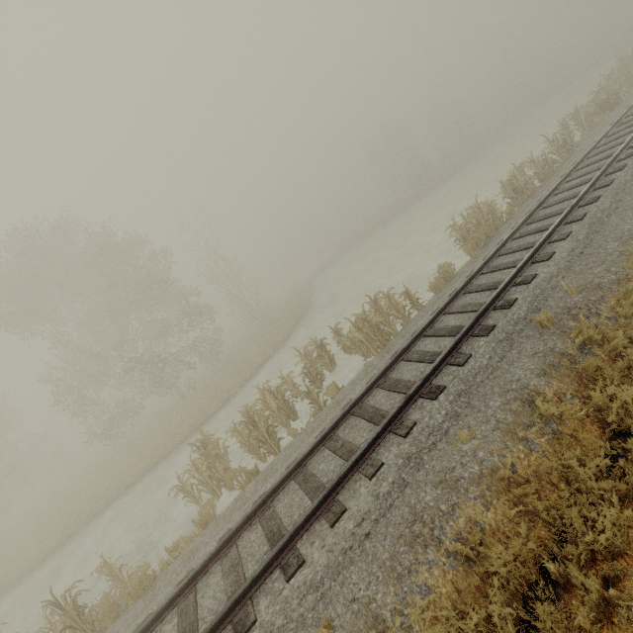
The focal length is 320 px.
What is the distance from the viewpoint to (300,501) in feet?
20.7

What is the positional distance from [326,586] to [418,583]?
140 centimetres

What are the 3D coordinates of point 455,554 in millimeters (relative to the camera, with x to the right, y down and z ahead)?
(1791, 3065, 4078)

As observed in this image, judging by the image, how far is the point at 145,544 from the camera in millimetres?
10883

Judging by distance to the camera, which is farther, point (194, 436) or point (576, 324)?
point (194, 436)

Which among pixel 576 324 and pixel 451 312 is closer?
pixel 576 324

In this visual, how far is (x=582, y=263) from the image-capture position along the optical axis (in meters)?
7.28

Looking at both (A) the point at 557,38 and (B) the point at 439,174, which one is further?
(A) the point at 557,38

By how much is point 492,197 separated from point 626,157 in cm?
1171

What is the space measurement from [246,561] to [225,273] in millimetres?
27157

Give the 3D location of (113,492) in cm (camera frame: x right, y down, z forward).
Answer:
(-1135, 980, 1767)

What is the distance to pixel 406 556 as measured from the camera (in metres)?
4.29

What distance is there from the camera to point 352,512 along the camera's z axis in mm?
5254

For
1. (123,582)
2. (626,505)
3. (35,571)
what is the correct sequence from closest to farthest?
(626,505) → (123,582) → (35,571)

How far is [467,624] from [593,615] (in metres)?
1.25

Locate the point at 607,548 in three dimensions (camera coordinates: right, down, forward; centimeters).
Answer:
(313, 249, 340)

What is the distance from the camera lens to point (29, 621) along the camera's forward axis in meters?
11.6

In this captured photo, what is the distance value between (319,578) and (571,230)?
389 inches

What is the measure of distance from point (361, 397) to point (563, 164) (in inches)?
608

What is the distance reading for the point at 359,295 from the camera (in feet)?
70.3

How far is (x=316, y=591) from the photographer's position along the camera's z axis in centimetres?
459

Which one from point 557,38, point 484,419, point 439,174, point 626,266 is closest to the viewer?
point 484,419

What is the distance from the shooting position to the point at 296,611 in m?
4.51
